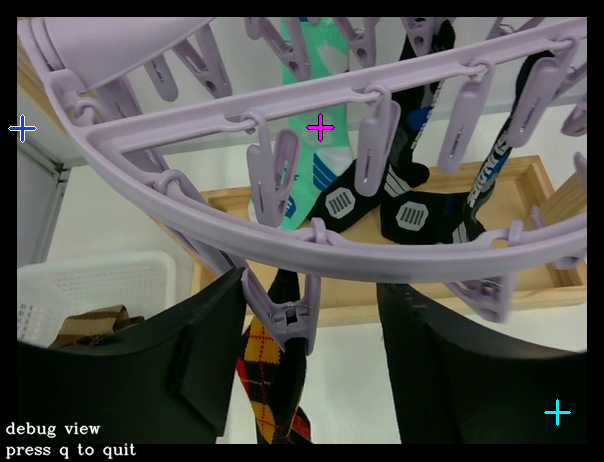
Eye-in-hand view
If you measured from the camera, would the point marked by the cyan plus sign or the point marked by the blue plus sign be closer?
The point marked by the cyan plus sign

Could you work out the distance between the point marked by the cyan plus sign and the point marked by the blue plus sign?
About 87.6 cm

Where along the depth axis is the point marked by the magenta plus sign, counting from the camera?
About 46.0 cm

